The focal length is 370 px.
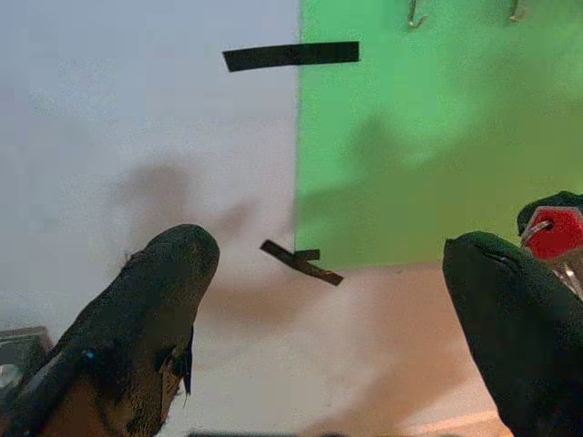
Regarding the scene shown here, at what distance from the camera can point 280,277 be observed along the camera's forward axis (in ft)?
1.520

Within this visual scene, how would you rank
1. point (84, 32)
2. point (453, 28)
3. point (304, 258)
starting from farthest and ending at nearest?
1. point (304, 258)
2. point (453, 28)
3. point (84, 32)

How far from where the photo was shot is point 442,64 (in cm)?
35.0

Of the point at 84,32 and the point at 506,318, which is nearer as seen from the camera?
the point at 506,318

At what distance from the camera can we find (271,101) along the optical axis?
0.341 m

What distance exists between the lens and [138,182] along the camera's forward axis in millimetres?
360

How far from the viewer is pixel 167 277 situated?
7.5 centimetres

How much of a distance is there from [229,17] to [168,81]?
0.238 feet

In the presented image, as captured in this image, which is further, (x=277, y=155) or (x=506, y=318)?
(x=277, y=155)

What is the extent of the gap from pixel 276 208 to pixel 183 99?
0.146 meters

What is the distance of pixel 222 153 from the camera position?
0.360 metres

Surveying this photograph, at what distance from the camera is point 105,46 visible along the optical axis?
291 mm

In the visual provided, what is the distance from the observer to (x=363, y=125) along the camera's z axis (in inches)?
14.57

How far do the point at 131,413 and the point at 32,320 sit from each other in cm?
46.6

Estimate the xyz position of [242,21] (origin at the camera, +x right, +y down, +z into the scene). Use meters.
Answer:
(-0.042, -0.160, 0.300)

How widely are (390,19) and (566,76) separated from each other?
211mm

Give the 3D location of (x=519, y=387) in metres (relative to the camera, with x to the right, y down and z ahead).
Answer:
(0.042, 0.031, 0.068)

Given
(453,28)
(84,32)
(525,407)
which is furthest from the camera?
(453,28)

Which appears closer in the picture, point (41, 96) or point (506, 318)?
point (506, 318)

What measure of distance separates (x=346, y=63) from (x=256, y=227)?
193 millimetres

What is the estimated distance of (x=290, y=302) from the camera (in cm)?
49.2

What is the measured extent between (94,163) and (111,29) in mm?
119

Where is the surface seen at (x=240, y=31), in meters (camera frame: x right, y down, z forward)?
(-0.045, -0.154, 0.304)
